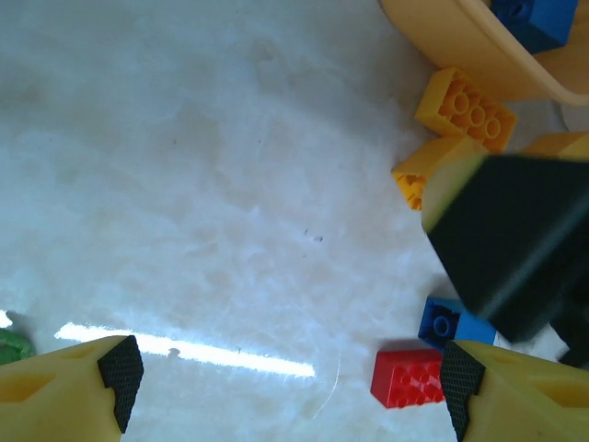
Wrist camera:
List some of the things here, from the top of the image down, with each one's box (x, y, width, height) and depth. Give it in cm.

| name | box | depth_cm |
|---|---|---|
| orange plastic bin | [381, 0, 208, 105] | 18.2 |
| yellow toy block | [415, 68, 102, 86] | 21.7 |
| red toy block | [371, 349, 74, 59] | 24.1 |

